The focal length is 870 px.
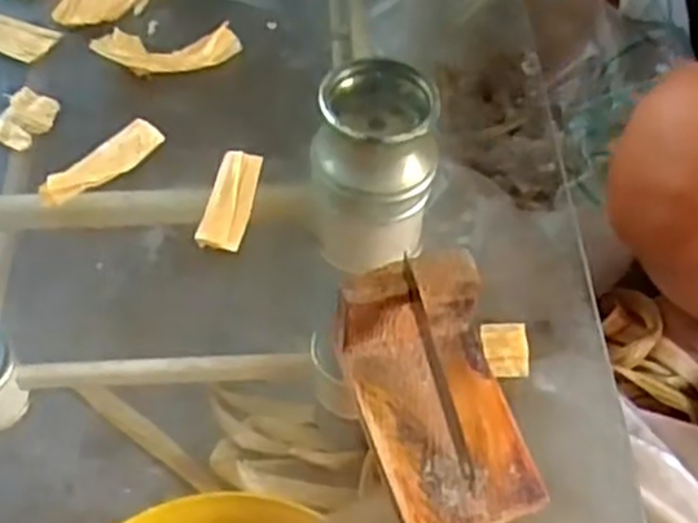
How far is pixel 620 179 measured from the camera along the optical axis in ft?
1.848

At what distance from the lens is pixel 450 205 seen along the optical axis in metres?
0.790

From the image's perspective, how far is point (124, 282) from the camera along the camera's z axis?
89.1 cm

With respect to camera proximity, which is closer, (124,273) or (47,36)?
(47,36)

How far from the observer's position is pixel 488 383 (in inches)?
15.21

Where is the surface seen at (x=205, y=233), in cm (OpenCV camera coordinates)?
(-7.3, -1.4, 44.1)

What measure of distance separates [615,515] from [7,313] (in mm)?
650

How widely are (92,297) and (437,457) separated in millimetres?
597

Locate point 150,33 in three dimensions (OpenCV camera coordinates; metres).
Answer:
(-0.122, -0.141, 0.538)

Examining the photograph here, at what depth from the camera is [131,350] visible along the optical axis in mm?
906

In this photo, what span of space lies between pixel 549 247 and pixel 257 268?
30.8 centimetres

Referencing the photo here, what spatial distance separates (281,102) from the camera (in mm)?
505

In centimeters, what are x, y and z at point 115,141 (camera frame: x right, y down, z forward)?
(-12.6, -6.5, 47.4)

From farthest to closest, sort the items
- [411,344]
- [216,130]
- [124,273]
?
[124,273], [216,130], [411,344]

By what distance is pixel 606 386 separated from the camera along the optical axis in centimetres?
40.8

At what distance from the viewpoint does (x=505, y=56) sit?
3.144ft

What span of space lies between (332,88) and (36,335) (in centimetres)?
48.3

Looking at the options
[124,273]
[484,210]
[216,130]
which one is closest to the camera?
[216,130]

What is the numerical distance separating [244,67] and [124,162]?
100mm

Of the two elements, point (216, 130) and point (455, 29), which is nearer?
point (216, 130)

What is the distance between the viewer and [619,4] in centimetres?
94.5

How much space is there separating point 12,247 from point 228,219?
468 millimetres

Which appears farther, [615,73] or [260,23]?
[615,73]
